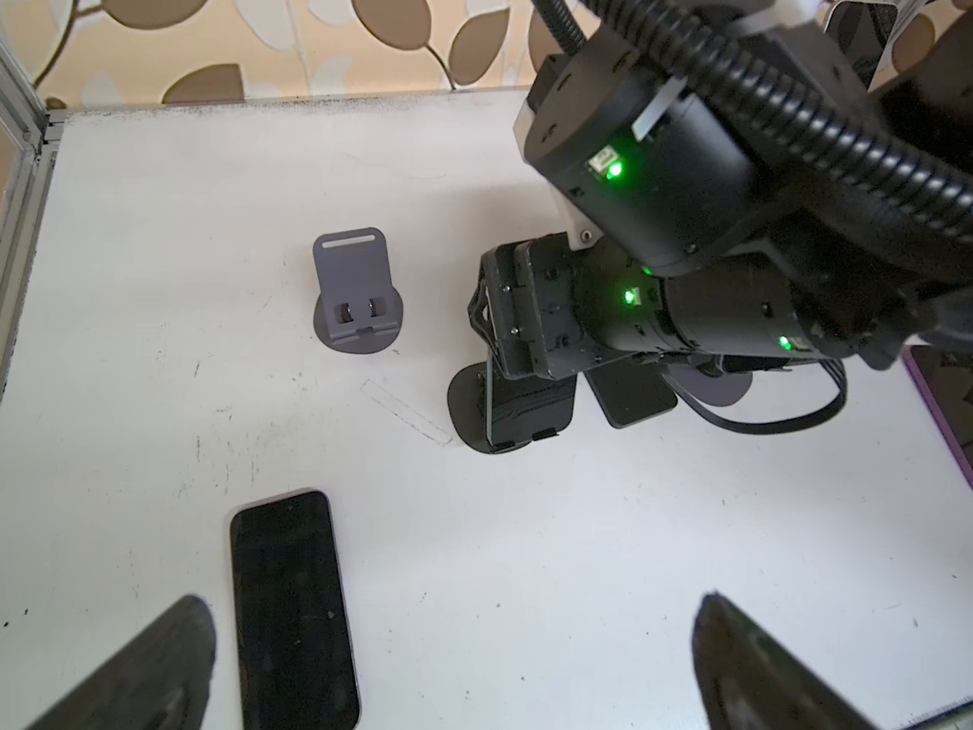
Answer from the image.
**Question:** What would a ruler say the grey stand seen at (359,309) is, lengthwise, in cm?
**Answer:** About 11 centimetres.

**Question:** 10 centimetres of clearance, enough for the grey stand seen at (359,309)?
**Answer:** yes

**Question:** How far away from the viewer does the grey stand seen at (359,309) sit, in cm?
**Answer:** The grey stand seen at (359,309) sits about 40 centimetres away.

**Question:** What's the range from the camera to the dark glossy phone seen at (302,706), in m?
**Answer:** The depth is 0.30 metres.

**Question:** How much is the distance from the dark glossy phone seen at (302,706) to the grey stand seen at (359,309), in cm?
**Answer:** approx 26 centimetres

